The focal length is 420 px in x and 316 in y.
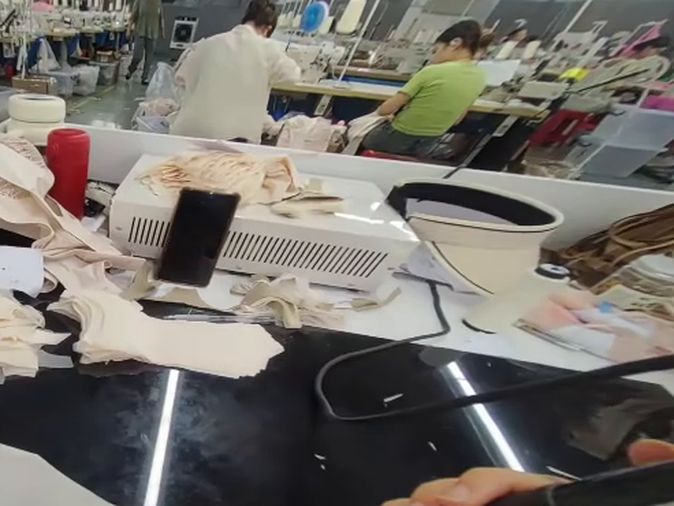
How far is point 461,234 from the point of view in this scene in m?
0.776

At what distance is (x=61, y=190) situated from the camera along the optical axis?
1.987 ft

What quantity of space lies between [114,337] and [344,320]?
0.328 metres

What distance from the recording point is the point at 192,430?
33.7 centimetres

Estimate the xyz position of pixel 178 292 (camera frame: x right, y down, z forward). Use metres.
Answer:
(-0.175, 0.053, 0.551)

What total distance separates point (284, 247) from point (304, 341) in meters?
0.178

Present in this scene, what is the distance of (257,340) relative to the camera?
500mm

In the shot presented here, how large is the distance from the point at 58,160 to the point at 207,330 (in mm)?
415

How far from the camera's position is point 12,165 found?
483mm

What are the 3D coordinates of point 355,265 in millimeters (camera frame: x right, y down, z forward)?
(27, 21, 698)

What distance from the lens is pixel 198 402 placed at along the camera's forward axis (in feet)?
1.224

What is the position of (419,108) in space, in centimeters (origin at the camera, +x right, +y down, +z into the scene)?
(31.6, -91.0, 294.2)

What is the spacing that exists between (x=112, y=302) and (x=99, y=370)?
0.103 metres

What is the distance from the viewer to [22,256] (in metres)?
0.429

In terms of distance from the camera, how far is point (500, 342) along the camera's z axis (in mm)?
725

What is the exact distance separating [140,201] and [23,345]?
12.43 inches

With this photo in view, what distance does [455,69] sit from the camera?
9.512 feet
